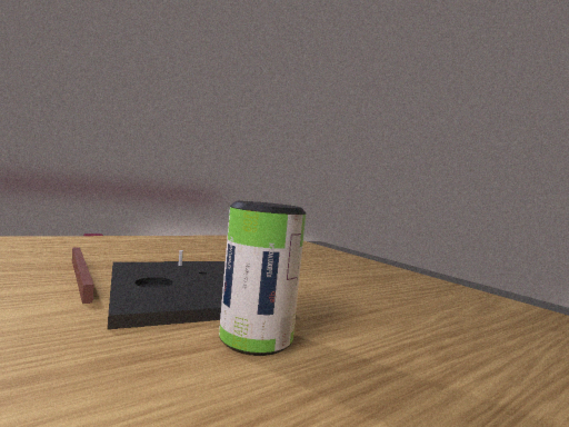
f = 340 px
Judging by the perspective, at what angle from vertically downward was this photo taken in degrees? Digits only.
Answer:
86
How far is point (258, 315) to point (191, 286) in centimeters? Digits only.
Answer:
15.4
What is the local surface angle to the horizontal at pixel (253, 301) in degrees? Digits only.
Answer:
90
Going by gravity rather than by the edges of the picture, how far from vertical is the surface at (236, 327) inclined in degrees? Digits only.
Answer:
0
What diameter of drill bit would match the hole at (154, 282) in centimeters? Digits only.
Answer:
4.2
